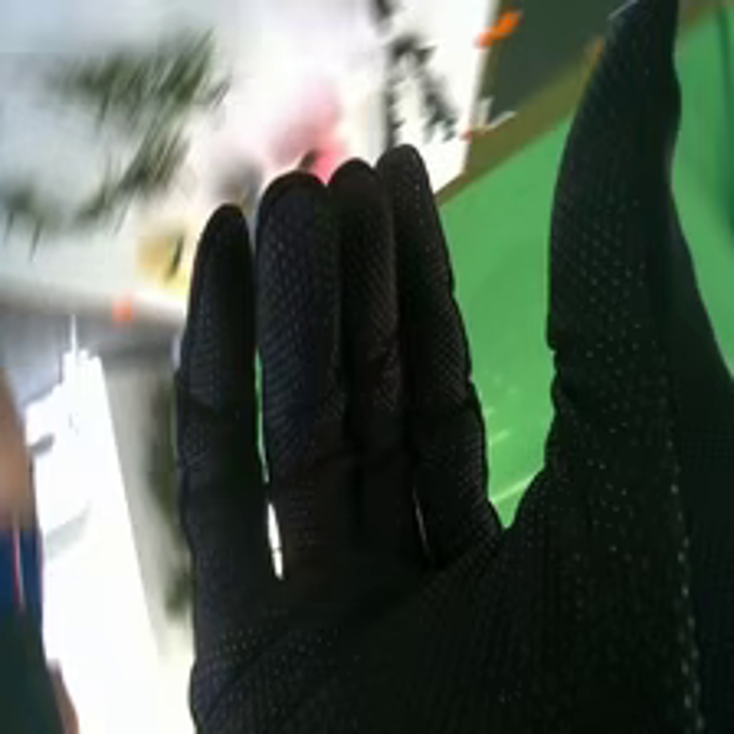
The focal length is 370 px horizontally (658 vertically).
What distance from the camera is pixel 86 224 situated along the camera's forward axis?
7.97 inches

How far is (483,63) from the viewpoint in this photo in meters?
0.284

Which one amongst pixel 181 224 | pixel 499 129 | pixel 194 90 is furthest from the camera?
pixel 499 129

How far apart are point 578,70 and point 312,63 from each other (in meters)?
0.326

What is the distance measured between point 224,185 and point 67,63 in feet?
0.336

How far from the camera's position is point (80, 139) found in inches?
6.37

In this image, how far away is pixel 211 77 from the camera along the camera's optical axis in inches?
6.85

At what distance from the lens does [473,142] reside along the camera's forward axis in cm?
39.4

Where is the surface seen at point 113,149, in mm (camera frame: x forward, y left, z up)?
(172, 121, 57)

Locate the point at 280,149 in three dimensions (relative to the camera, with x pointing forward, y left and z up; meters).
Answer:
(0.241, 0.059, 0.079)

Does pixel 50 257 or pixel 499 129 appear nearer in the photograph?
pixel 50 257

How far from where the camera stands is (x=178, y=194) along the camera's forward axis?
223 mm

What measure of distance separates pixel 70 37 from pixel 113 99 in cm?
2.3

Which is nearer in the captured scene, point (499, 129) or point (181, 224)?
point (181, 224)

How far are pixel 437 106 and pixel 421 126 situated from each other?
0.016 meters

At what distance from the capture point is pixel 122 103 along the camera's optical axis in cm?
15.8

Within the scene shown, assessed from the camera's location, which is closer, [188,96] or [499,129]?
[188,96]

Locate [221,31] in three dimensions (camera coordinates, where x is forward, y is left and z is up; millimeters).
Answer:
(160, 65, 82)

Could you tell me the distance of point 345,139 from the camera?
0.271 metres

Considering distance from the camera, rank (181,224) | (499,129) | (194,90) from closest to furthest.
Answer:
1. (194,90)
2. (181,224)
3. (499,129)

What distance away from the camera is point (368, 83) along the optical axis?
0.778ft

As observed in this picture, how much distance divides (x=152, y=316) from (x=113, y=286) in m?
0.064

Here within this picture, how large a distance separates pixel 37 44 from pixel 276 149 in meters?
0.125
